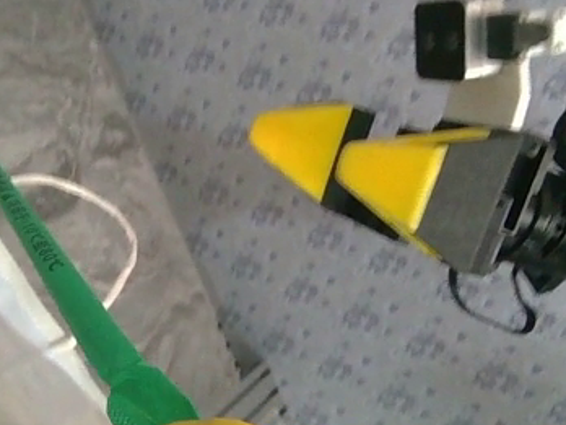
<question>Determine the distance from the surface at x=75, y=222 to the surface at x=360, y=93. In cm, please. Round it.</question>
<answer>Looks like 38 cm.</answer>
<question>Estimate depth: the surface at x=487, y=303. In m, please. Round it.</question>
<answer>I'd say 0.79 m.</answer>
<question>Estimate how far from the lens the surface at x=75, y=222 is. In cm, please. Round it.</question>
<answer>The surface at x=75, y=222 sits about 71 cm away.</answer>
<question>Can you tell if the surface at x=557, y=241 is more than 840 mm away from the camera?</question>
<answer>no</answer>
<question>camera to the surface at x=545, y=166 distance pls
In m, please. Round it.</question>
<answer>Somewhere near 0.28 m.</answer>
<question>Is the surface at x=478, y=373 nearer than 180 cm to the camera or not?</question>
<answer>yes</answer>
